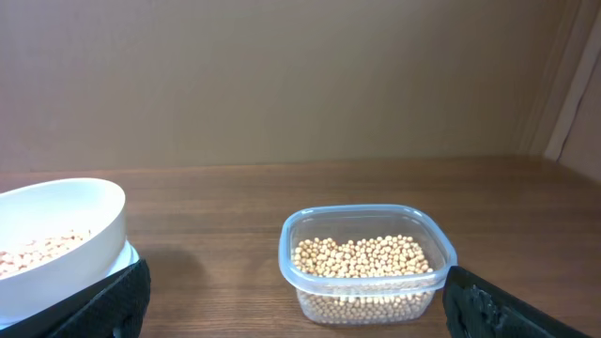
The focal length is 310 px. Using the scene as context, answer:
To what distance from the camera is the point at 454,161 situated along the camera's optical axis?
633 mm

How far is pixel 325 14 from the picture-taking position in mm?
521

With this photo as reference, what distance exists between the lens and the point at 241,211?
475mm

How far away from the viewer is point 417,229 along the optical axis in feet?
1.076

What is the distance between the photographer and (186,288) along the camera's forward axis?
33.7 centimetres

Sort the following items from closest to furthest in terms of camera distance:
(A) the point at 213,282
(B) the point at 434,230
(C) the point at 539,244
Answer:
(B) the point at 434,230
(A) the point at 213,282
(C) the point at 539,244

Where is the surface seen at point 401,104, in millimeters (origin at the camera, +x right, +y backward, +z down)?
(204, -596, -125)

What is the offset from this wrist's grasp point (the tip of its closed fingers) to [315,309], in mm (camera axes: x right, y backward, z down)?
(17, -179, 92)

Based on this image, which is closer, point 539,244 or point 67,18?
point 539,244

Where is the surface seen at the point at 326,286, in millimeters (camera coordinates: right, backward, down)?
(23, -245, 95)

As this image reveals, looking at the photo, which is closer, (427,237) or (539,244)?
(427,237)

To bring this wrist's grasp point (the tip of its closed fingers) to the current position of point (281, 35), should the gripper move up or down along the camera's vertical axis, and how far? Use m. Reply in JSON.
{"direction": "up", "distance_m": 0.269}

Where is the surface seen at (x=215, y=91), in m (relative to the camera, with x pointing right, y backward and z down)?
(-0.154, -0.571, -0.145)

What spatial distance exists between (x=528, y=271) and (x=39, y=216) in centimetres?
56.7

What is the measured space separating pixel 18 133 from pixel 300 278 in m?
0.663

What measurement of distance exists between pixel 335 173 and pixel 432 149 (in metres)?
0.223

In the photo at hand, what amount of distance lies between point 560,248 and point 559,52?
0.399 meters

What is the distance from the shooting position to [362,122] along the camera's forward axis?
0.609m

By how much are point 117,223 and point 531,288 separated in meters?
0.433

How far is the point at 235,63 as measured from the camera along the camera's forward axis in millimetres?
550

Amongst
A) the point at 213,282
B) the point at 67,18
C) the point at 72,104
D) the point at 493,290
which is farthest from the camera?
the point at 72,104

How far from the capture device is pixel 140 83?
55.7cm

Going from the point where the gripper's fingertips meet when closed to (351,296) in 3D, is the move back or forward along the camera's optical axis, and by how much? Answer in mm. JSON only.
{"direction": "forward", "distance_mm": 151}

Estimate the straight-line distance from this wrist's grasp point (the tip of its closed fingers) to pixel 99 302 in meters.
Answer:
0.052

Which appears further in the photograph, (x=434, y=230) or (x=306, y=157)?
(x=306, y=157)

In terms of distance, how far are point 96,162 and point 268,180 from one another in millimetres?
366

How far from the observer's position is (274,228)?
1.420 ft
